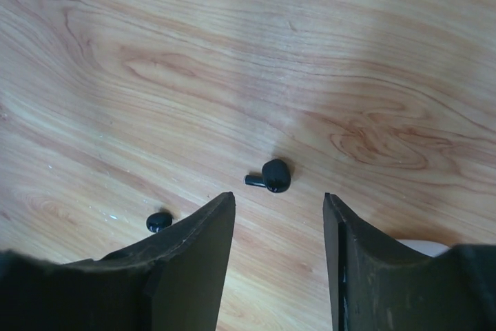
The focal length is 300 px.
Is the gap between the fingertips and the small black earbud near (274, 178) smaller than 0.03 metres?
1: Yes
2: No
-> 1
